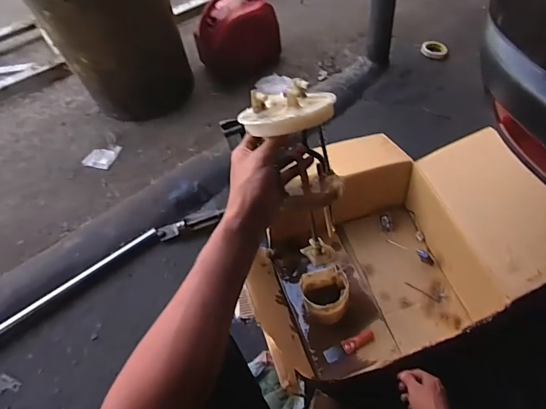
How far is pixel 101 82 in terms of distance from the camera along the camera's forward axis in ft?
4.355

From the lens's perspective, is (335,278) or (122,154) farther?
(122,154)

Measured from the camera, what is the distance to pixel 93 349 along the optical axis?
1.034 meters

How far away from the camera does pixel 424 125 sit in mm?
1387

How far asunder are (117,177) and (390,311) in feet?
3.160

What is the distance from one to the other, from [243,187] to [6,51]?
1989 mm

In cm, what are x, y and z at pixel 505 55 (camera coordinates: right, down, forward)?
(28.2, -18.1, 44.6)

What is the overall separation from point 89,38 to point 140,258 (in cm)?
66.0

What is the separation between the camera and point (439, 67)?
158.7 centimetres

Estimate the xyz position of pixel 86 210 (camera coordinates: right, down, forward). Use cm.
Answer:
(-58.7, 1.8, 129.9)

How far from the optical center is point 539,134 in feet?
1.444

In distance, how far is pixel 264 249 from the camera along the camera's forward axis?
107.8 cm

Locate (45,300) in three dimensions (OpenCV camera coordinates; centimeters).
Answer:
(-60.1, 25.5, 110.2)

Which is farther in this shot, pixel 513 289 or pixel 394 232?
pixel 394 232

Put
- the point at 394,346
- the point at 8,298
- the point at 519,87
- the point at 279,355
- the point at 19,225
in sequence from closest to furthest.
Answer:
the point at 519,87
the point at 279,355
the point at 394,346
the point at 8,298
the point at 19,225

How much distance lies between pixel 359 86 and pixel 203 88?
63.6 centimetres

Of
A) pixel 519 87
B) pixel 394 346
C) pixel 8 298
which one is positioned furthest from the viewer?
pixel 8 298

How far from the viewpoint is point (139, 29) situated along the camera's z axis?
49.51 inches

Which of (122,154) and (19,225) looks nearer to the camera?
(19,225)

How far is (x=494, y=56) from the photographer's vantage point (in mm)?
465

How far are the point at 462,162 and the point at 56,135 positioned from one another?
140.4 cm

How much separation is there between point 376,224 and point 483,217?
0.291 m

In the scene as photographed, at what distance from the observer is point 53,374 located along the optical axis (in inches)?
39.53
